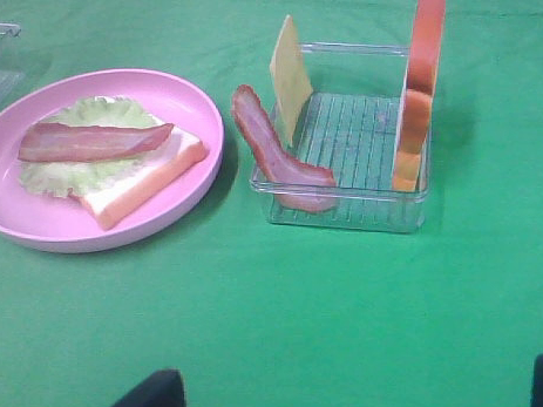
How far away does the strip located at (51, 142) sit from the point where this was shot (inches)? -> 18.7
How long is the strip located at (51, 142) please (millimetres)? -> 118
